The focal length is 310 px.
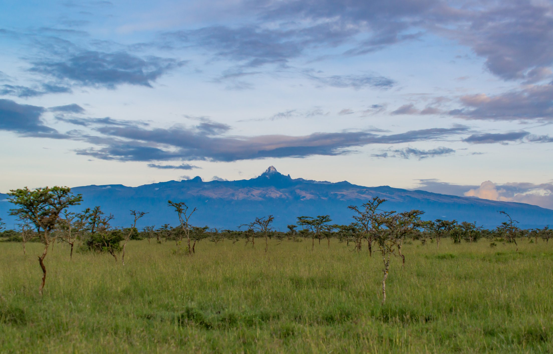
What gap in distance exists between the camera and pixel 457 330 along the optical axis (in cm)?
675

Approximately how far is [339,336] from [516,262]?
45.9ft

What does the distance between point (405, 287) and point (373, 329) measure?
15.0ft

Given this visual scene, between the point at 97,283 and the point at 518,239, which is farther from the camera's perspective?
the point at 518,239

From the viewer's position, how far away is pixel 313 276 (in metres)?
12.4

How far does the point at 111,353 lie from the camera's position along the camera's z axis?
5.58 m

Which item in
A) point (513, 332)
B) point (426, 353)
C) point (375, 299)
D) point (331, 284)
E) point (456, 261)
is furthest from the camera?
point (456, 261)

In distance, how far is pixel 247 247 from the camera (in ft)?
108

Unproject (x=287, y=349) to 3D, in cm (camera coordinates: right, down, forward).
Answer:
(21, 332, 595)

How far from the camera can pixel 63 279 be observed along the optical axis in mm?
11578

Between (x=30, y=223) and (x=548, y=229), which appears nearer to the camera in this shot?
(x=30, y=223)

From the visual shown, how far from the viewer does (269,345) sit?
5.97 meters

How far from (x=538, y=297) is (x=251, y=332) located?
8.40m

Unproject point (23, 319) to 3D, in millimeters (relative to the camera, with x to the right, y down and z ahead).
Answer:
(-6203, 3506, 7586)

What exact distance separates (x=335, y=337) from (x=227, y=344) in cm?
226

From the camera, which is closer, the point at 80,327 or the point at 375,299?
the point at 80,327

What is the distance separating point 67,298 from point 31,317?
2.03 meters

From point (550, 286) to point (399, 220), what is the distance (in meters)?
5.66

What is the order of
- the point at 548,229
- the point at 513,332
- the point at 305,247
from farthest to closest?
the point at 548,229 → the point at 305,247 → the point at 513,332

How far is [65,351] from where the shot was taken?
5.55m

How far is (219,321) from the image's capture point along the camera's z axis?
7.69 metres

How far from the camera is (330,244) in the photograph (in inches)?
1590

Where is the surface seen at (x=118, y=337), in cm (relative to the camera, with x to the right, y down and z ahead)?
(-331, 336, 645)
